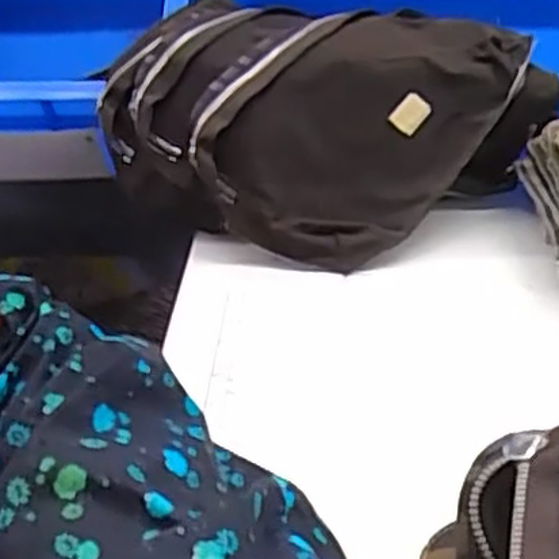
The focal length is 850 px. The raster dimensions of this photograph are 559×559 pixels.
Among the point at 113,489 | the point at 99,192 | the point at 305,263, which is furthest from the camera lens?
the point at 99,192

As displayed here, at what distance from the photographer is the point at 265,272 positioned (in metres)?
0.530

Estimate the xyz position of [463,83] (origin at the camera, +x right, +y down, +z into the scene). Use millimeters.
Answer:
(124, -133, 560)

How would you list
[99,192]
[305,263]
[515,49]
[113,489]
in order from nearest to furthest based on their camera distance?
[113,489] < [305,263] < [515,49] < [99,192]

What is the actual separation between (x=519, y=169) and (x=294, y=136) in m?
0.157

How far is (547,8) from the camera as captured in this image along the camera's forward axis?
0.924 m

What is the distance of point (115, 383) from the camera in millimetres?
313

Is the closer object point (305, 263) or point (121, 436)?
point (121, 436)

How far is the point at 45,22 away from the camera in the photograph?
86.8 centimetres

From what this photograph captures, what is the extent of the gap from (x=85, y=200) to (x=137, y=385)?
1.207 ft

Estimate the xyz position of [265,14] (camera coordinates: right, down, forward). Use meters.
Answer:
(-0.010, -0.189, 0.596)

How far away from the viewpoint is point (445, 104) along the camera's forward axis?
1.829 ft

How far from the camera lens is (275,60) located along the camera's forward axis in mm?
550

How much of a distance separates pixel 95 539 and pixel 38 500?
0.025 metres

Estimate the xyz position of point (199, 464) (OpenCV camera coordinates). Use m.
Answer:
(-0.028, 0.065, 0.305)

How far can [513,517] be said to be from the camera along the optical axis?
1.004 feet

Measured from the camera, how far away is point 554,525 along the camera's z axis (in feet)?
0.913

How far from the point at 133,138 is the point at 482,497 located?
338 millimetres

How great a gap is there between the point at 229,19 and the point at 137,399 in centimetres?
35.1

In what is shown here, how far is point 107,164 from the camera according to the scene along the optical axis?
0.633 metres

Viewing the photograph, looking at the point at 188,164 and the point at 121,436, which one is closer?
the point at 121,436

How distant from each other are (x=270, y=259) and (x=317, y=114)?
3.95 inches

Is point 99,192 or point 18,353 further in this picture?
point 99,192
